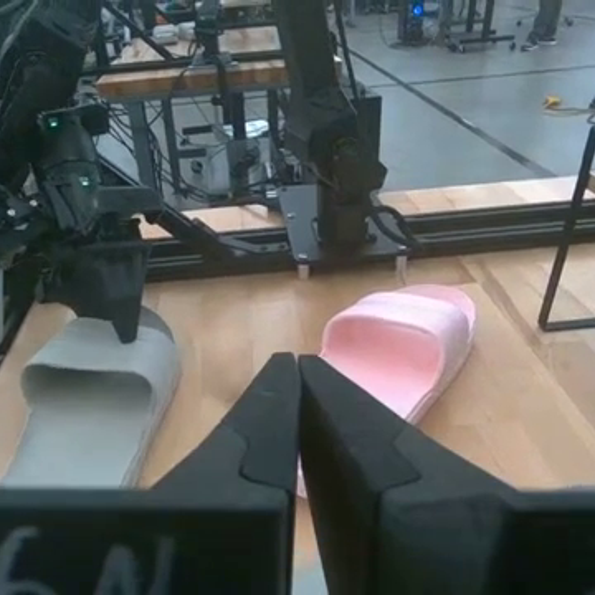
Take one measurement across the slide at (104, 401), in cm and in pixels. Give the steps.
Physical span ≈ 11.4 cm
Opposite edges: (21, 386), (164, 413)
Span in pixels = √((164 - 21)² + (413 - 386)²) = 146 px
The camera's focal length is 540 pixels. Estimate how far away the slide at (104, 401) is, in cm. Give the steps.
Distance = focal length · physical span / span in pixels = 540 · 11.4 / 146 = 42.2 cm
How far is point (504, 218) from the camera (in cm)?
62.8
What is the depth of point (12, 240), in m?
0.391
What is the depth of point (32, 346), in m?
0.518
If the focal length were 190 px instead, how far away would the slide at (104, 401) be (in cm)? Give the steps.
Distance = focal length · physical span / span in pixels = 190 · 11.4 / 146 = 14.8 cm
